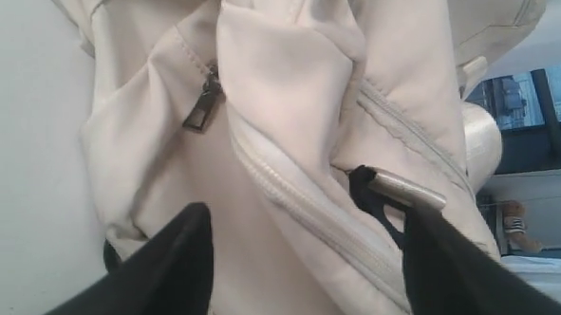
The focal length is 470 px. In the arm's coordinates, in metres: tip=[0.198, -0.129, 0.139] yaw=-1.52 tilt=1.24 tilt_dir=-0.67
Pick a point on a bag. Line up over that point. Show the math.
Bag: pixel (283, 47)
Spot straight below the gripper: (10, 264)
Error right in the image: about -0.004 m
Error up in the image: about 0.056 m
Image right, in the arm's axes = (cos(yaw), sin(yaw)) = (cos(-1.52), sin(-1.52)) = (0.051, -0.999)
Image up, in the arm's axes = (-sin(yaw), cos(yaw)) = (0.999, 0.051)
Move = error right * image right + error up * image up = -0.004 * (0.051, -0.999) + 0.056 * (0.999, 0.051) = (0.056, 0.007) m
Target = tip + move = (0.198, -0.129) + (0.056, 0.007) = (0.254, -0.122) m
Length of the move = sqrt(0.056^2 + 0.007^2) = 0.056 m
Lined up before the move (within 0.02 m)? 0.056 >= 0.02, so no
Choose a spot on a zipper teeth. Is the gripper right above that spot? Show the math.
Zipper teeth: pixel (308, 213)
Spot straight below the gripper: (10, 264)
Error right in the image: about 0.019 m
Error up in the image: about 0.011 m
Image right, in the arm's axes = (cos(yaw), sin(yaw)) = (cos(-1.52), sin(-1.52)) = (0.051, -0.999)
Image up, in the arm's axes = (-sin(yaw), cos(yaw)) = (0.999, 0.051)
Move = error right * image right + error up * image up = 0.019 * (0.051, -0.999) + 0.011 * (0.999, 0.051) = (0.012, -0.018) m
Target = tip + move = (0.198, -0.129) + (0.012, -0.018) = (0.210, -0.147) m
Length of the move = sqrt(0.012^2 + (-0.018)^2) = 0.022 m
Lined up (within 0.02 m)? 0.022 >= 0.02, so no
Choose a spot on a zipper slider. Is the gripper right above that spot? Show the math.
Zipper slider: pixel (203, 111)
Spot straight below the gripper: (10, 264)
Error right in the image: about 0.060 m
Error up in the image: about 0.079 m
Image right, in the arm's axes = (cos(yaw), sin(yaw)) = (cos(-1.52), sin(-1.52)) = (0.051, -0.999)
Image up, in the arm's axes = (-sin(yaw), cos(yaw)) = (0.999, 0.051)
Move = error right * image right + error up * image up = 0.060 * (0.051, -0.999) + 0.079 * (0.999, 0.051) = (0.082, -0.056) m
Target = tip + move = (0.198, -0.129) + (0.082, -0.056) = (0.280, -0.185) m
Length of the move = sqrt(0.082^2 + (-0.056)^2) = 0.099 m
Lined up (within 0.02 m)? 0.099 >= 0.02, so no
